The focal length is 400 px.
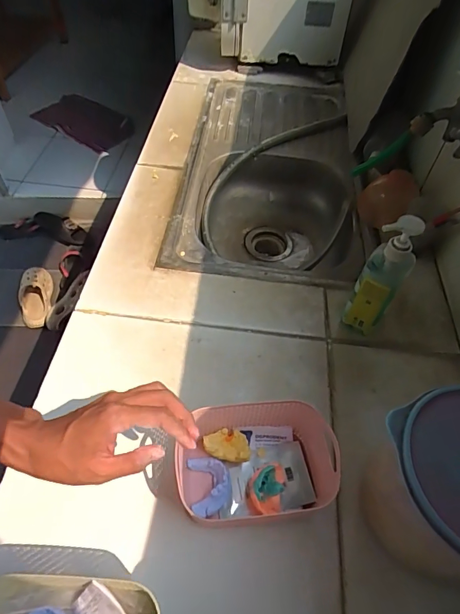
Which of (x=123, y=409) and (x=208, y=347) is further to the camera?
(x=208, y=347)

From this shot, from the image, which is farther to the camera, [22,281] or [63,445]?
[22,281]

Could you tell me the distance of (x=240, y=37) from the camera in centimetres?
114.9

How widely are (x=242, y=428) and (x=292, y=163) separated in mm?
686

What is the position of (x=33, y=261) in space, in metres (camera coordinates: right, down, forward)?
(-0.924, -0.214, 1.891)

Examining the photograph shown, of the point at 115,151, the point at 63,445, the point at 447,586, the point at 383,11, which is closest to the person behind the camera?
the point at 63,445

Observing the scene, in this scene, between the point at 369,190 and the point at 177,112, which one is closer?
the point at 369,190

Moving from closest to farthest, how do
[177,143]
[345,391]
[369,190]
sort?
[345,391] → [369,190] → [177,143]

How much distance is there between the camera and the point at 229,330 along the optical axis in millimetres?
626

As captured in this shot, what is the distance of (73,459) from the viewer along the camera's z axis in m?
0.34

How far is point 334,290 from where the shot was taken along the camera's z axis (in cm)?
69.6

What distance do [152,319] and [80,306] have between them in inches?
4.74

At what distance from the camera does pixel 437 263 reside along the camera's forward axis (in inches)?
28.37

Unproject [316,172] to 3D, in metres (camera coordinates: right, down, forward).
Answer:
(0.208, -0.321, 0.965)

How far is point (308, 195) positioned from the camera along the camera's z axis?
98.2cm

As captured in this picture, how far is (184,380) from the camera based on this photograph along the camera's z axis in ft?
1.87

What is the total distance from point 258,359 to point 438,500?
0.30 metres

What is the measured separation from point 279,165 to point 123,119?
65.55 inches

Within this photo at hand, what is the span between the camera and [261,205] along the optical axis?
995 millimetres

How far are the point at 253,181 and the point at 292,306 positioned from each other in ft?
1.45

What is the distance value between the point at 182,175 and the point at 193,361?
0.45 m

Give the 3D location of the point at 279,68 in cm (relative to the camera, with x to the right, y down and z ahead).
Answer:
(14.1, -68.3, 115.6)

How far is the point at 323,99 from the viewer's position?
1.15m
